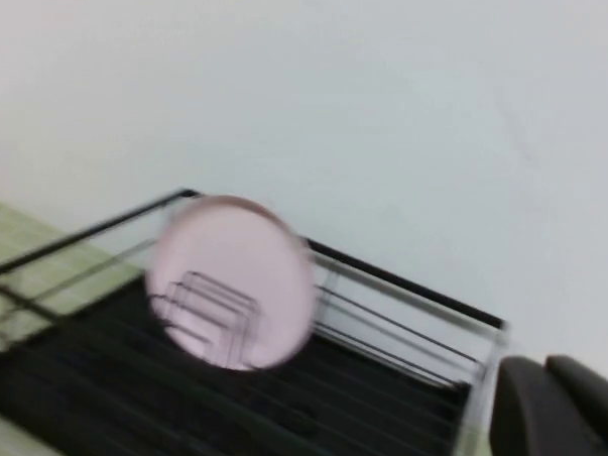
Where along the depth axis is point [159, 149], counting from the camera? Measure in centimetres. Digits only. 77.3
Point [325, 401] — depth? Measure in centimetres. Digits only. 59.7
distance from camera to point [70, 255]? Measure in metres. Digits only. 0.719
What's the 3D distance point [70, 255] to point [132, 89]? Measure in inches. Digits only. 8.6
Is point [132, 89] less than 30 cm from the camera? No
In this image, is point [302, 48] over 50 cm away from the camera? Yes
